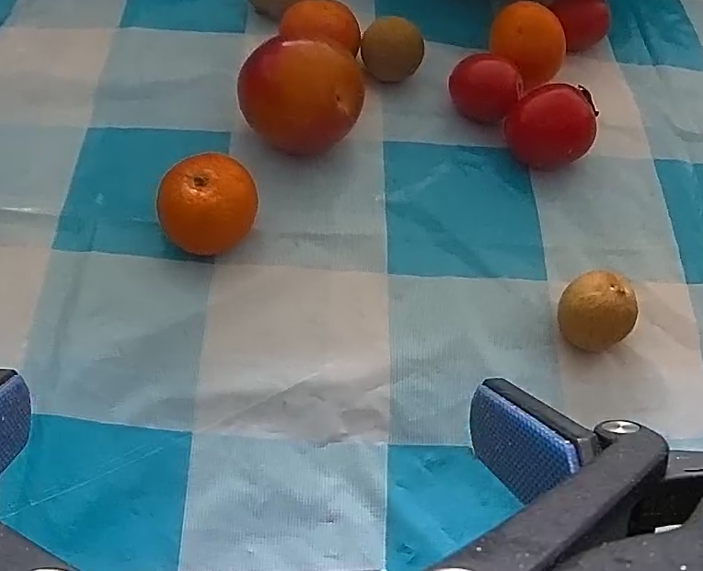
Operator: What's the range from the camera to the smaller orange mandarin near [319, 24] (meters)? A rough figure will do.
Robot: About 0.25 m.
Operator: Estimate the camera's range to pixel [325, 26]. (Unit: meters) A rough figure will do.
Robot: About 0.25 m from the camera.
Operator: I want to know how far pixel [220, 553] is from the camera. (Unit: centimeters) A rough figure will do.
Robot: Its depth is about 18 cm.
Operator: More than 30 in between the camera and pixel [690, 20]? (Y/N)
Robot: N
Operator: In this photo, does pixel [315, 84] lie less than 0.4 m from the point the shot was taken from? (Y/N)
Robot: Y
